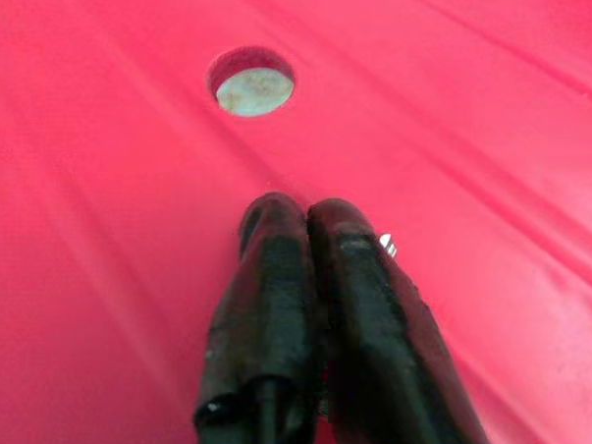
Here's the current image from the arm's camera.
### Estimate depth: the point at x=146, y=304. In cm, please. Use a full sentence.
The range from the camera to the point at x=146, y=304 is 9.6 centimeters.

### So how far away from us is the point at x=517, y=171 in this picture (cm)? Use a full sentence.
The estimated depth of the point at x=517, y=171 from the camera is 10.6 centimeters.

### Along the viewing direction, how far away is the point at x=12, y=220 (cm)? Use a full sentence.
From the viewpoint of this photo, the point at x=12, y=220 is 10.8 centimeters away.

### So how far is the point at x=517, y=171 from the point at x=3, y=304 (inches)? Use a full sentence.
The straight-line distance between the point at x=517, y=171 and the point at x=3, y=304 is 5.5 inches.

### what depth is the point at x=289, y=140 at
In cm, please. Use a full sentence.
The point at x=289, y=140 sits 11.4 centimeters from the camera.

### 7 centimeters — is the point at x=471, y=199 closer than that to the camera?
no

